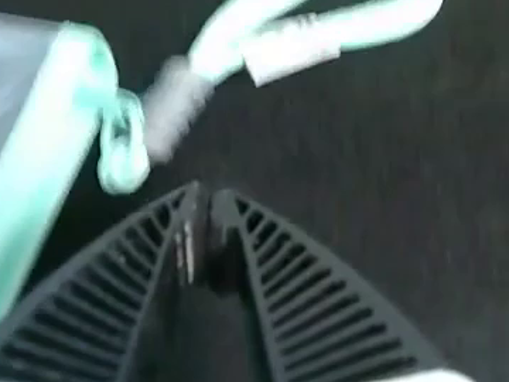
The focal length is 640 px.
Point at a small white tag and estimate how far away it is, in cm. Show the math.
Position in the image: (297, 45)
Endpoints: (246, 63), (324, 34)
Apparent span = √((324 − 246)² + (63 − 34)²) = 83 px
Real span ≈ 3.0 cm
Distance from the camera = focal length × real span / apparent span = 640 × 3.0 / 83 = 23.1 cm
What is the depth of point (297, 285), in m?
0.102
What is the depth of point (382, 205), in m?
0.194
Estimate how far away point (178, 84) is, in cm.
21.2
